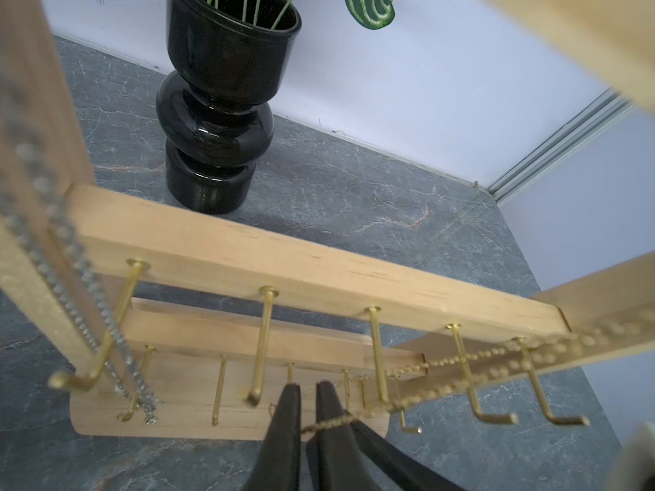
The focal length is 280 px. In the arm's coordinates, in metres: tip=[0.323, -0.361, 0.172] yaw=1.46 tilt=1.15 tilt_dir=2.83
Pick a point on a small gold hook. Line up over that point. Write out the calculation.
Small gold hook: at (125, 416)
Where the gripper would land: (222, 433)
Gap right in the image: about -0.067 m
Gap up in the image: about 0.007 m
Image right, in the arm's axes = (cos(yaw), sin(yaw)) = (cos(1.46), sin(1.46)) = (0.111, 0.994)
Image up, in the arm's axes = (-sin(yaw), cos(yaw)) = (-0.994, 0.111)
Move = gap right * image right + gap up * image up = -0.067 * (0.111, 0.994) + 0.007 * (-0.994, 0.111) = (-0.014, -0.066) m
Target = tip + move = (0.323, -0.361) + (-0.014, -0.066) = (0.309, -0.427) m
Distance to move = sqrt((-0.014)^2 + (-0.066)^2) = 0.067 m
Lined up before moving (within 0.02 m)? 0.067 >= 0.02, so no
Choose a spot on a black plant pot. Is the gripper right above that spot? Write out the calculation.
Black plant pot: at (229, 57)
Where the gripper would land: (222, 433)
Gap right in the image: about -0.055 m (as if seen from straight overhead; perspective puts the point's pixel right of the landing spot)
Gap up in the image: about 0.183 m
Image right, in the arm's axes = (cos(yaw), sin(yaw)) = (cos(1.46), sin(1.46)) = (0.111, 0.994)
Image up, in the arm's axes = (-sin(yaw), cos(yaw)) = (-0.994, 0.111)
Move = gap right * image right + gap up * image up = -0.055 * (0.111, 0.994) + 0.183 * (-0.994, 0.111) = (-0.188, -0.034) m
Target = tip + move = (0.323, -0.361) + (-0.188, -0.034) = (0.135, -0.395) m
Distance to move = sqrt((-0.188)^2 + (-0.034)^2) = 0.191 m
Lined up (within 0.02 m)? 0.191 >= 0.02, so no
